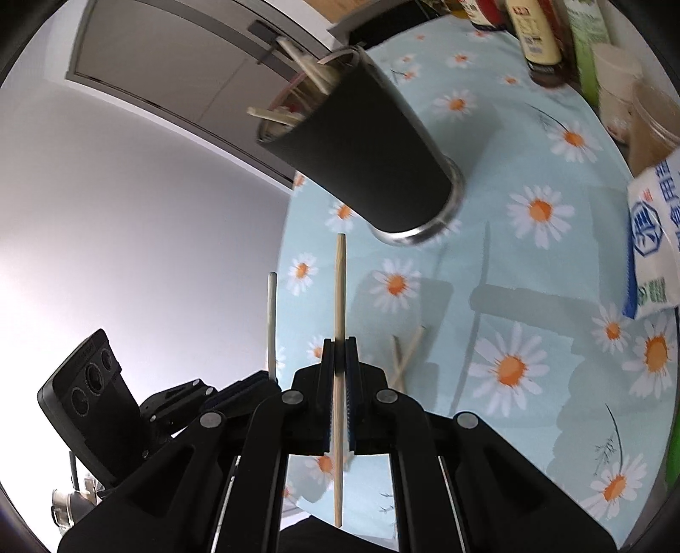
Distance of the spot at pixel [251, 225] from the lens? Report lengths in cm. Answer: 160.4 cm
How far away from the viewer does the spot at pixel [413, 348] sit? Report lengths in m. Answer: 0.217 m
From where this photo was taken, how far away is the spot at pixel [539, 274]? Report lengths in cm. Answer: 15.8 cm
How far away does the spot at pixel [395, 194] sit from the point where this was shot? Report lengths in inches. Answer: 7.7 in
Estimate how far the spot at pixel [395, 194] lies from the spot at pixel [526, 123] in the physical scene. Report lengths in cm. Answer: 18.2 cm
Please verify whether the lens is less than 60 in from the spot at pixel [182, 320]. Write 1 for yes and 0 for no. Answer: 1
